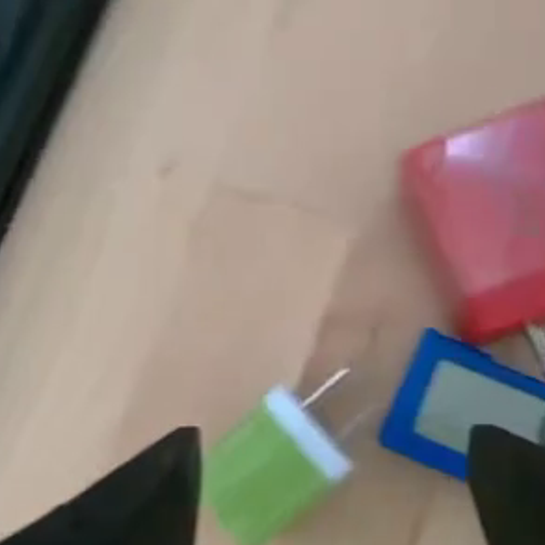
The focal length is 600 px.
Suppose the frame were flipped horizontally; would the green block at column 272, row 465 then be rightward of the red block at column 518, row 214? yes
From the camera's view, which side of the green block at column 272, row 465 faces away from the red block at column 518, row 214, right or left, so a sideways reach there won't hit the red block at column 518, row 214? left
